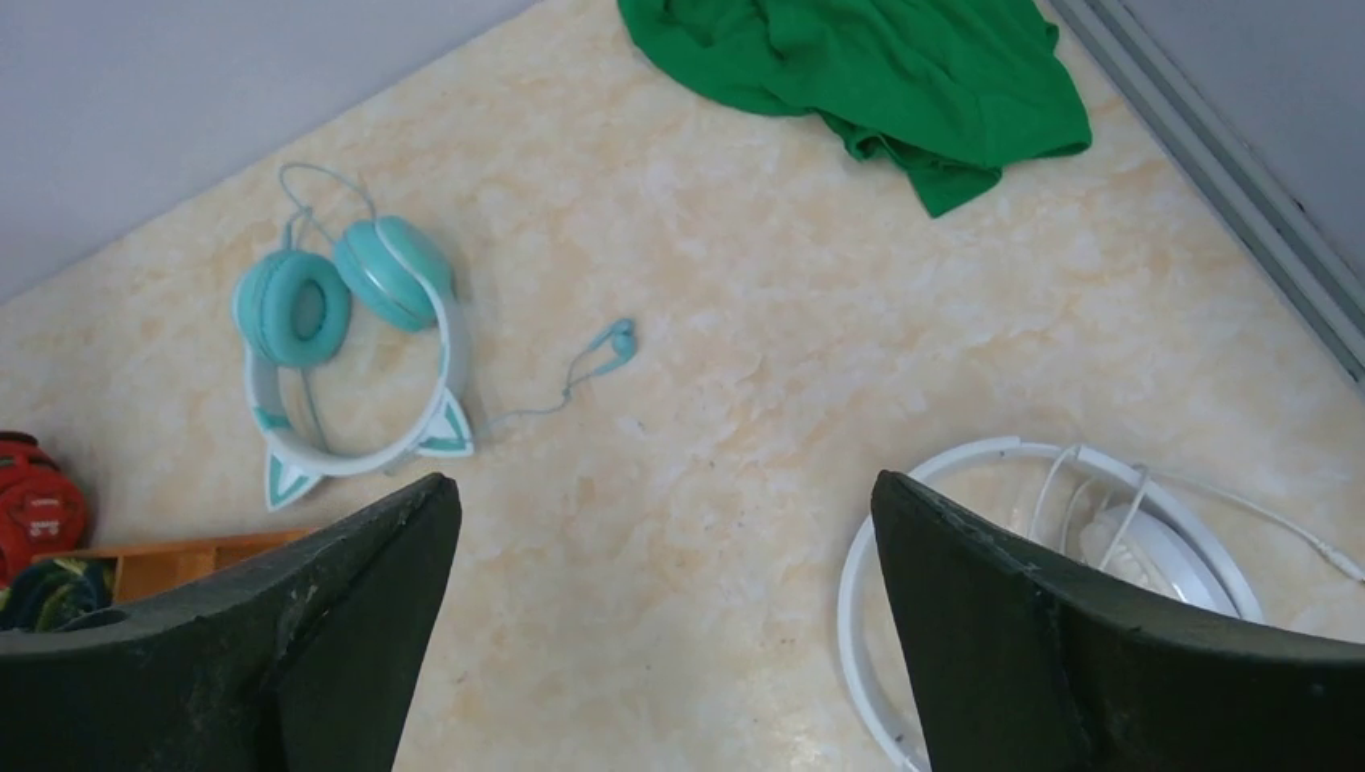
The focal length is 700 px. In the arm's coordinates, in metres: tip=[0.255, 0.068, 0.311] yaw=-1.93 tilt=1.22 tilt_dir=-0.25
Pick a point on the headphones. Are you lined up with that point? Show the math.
Headphones: pixel (385, 269)
Spot straight below the gripper: (814, 583)
Error right in the image ≈ -0.272 m
Error up in the image ≈ 0.209 m
Image right, in the arm's axes = (cos(yaw), sin(yaw)) = (cos(-1.93), sin(-1.93)) = (-0.352, -0.936)
Image up, in the arm's axes = (-sin(yaw), cos(yaw)) = (0.936, -0.352)
Move = error right · image right + error up · image up = -0.272 · (-0.352, -0.936) + 0.209 · (0.936, -0.352) = (0.291, 0.181) m
New position = tip + move = (0.255, 0.068) + (0.291, 0.181) = (0.546, 0.249) m
Distance to move = √(0.291² + 0.181²) = 0.343 m
Lined up (within 0.02 m)? 0.343 ≥ 0.02, so no
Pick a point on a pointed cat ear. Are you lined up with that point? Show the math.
Pointed cat ear: pixel (448, 438)
Spot straight below the gripper: (814, 583)
Error right in the image ≈ -0.241 m
Error up in the image ≈ 0.099 m
Image right, in the arm's axes = (cos(yaw), sin(yaw)) = (cos(-1.93), sin(-1.93)) = (-0.352, -0.936)
Image up, in the arm's axes = (-sin(yaw), cos(yaw)) = (0.936, -0.352)
Move = error right · image right + error up · image up = -0.241 · (-0.352, -0.936) + 0.099 · (0.936, -0.352) = (0.177, 0.191) m
New position = tip + move = (0.255, 0.068) + (0.177, 0.191) = (0.432, 0.259) m
Distance to move = √(0.177² + 0.191²) = 0.260 m
Lined up (within 0.02 m)? 0.260 ≥ 0.02, so no
